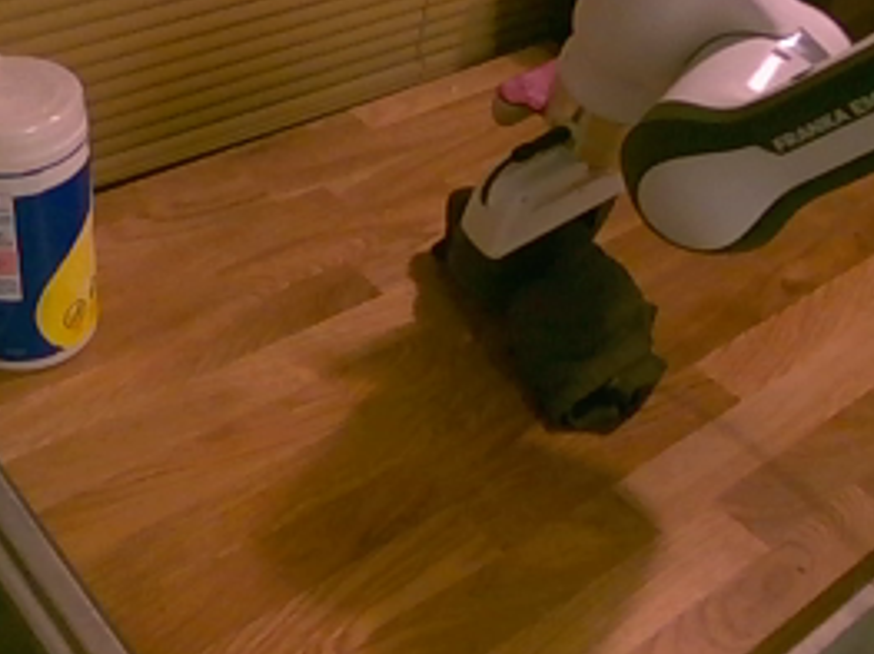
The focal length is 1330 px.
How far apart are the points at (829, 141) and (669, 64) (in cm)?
14.8
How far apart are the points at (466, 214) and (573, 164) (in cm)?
7.9
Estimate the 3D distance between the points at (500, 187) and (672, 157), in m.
0.170
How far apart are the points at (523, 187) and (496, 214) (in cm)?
2.6
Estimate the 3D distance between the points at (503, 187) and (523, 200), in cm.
1.7
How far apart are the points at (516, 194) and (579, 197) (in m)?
0.082
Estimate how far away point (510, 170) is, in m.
0.873
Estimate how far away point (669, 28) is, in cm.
78.5
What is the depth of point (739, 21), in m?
0.780
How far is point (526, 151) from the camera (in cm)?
87.0
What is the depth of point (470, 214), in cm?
90.5
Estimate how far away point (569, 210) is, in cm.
94.2
